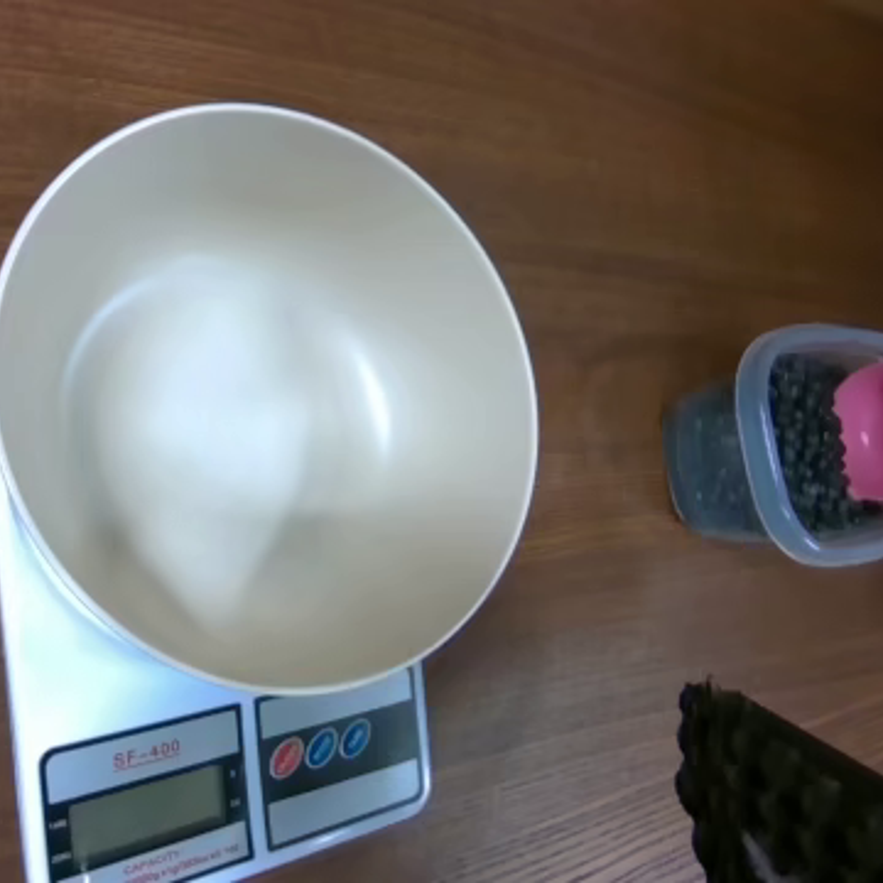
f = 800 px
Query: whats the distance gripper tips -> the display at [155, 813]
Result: 20.2 centimetres
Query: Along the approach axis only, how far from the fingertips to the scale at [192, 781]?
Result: 12.2 centimetres
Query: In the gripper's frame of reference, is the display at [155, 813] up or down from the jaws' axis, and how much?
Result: down 15.5 centimetres
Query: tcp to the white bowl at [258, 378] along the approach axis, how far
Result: 19.6 centimetres
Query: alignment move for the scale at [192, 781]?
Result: left 5.3 centimetres; down 15.1 centimetres
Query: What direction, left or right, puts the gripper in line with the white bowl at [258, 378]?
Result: left
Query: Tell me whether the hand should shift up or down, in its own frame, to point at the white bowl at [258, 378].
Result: down
